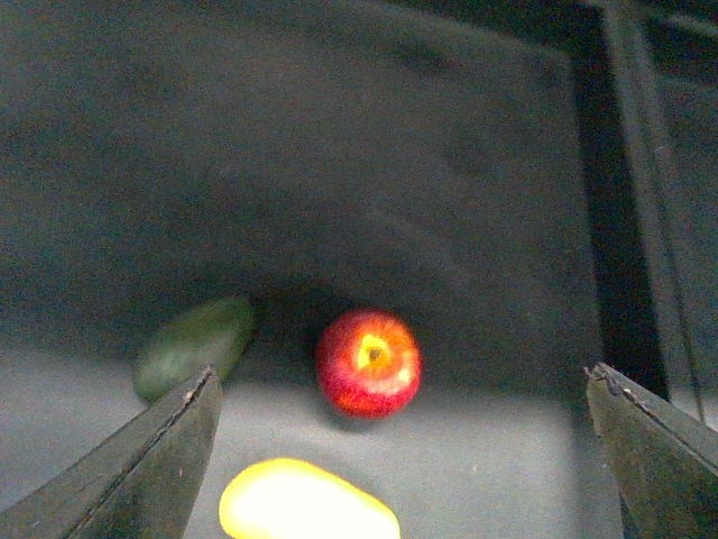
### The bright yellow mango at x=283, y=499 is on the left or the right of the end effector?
left

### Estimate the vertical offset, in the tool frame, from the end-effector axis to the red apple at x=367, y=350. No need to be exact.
down: 14 cm

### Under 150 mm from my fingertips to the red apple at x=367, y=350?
no

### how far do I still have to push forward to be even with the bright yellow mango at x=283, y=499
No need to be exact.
10 cm

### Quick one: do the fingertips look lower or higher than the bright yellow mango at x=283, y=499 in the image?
higher

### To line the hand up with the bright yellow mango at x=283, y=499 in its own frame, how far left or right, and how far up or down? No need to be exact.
left: 6 cm, then down: 21 cm

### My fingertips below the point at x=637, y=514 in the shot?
no

